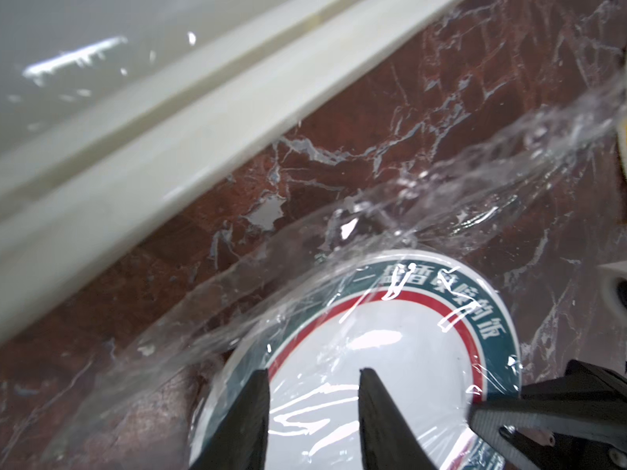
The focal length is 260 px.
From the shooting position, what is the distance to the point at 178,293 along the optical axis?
119 millimetres

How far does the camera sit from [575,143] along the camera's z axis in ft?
0.930

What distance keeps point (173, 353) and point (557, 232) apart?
368mm

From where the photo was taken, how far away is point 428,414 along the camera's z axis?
0.521 feet

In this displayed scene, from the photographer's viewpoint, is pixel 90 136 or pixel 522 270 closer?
pixel 90 136

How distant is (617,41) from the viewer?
0.311 metres

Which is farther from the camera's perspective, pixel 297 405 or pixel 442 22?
pixel 442 22

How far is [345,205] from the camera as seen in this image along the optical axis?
15.6 cm

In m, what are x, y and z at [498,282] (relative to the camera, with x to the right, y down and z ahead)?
(0.168, 0.040, 0.239)

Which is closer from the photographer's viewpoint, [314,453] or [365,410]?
[365,410]

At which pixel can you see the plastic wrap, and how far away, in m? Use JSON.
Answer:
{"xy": [468, 183], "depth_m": 0.206}

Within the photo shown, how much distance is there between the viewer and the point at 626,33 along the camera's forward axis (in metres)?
0.320

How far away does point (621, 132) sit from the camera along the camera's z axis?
0.331 m

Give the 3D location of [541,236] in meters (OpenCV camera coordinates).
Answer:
(0.232, 0.001, 0.267)

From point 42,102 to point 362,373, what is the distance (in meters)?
0.142

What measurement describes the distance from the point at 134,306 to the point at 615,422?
0.775 ft

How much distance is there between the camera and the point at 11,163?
0.297 feet

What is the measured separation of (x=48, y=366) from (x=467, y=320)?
0.198 meters
